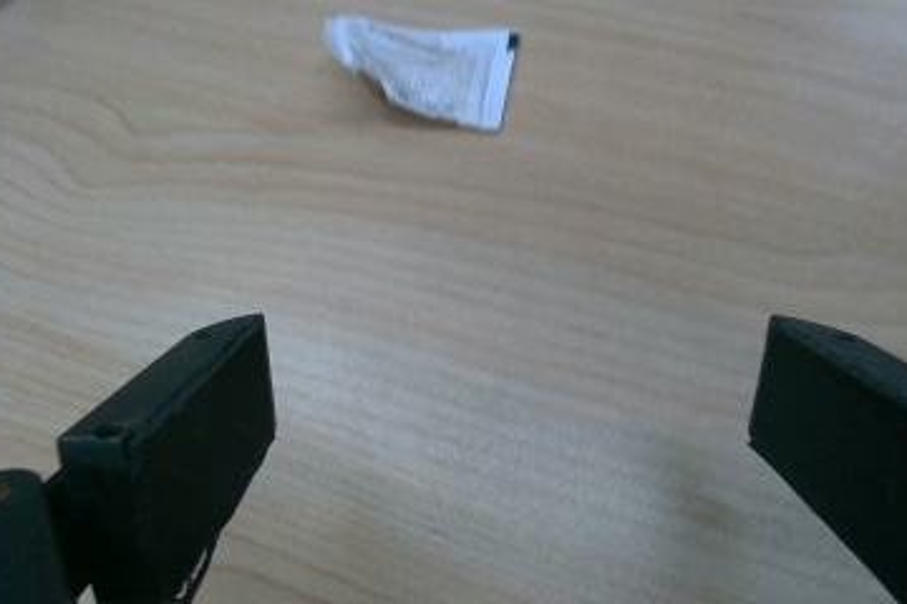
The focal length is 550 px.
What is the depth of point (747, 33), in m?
0.184
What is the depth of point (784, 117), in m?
0.165
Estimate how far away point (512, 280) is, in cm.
14.7
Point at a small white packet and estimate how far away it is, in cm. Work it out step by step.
Position in the image: (439, 69)
Opposite edges: (347, 66), (508, 80)
Size in pixels = sqrt((508 - 347)**2 + (80 - 66)**2) = 162 px
Real size ~ 5.3 cm
Distance from the camera = focal length * real size / size in pixels = 550 * 5.3 / 162 = 18.0 cm
